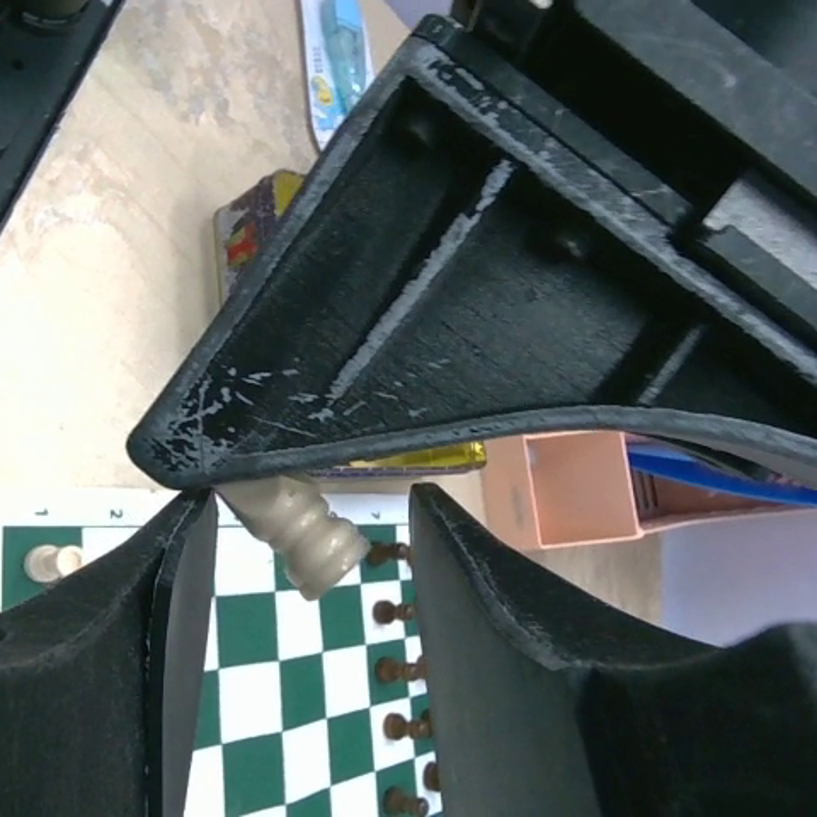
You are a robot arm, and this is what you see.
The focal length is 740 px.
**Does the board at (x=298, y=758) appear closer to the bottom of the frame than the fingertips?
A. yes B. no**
A

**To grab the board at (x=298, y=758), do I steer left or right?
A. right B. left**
B

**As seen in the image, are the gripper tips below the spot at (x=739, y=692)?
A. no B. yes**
A

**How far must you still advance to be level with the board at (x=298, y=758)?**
2.6 centimeters

